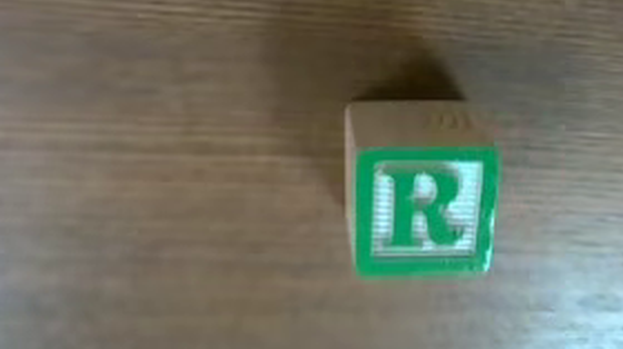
depth reading for the surface at column 176, row 212: 182 mm.
the surface at column 176, row 212 to the surface at column 457, row 227 straight line: 70 mm.
the surface at column 377, row 332 camera distance: 197 mm.
point-to-point distance the surface at column 530, row 76–the surface at column 377, row 332: 80 mm.
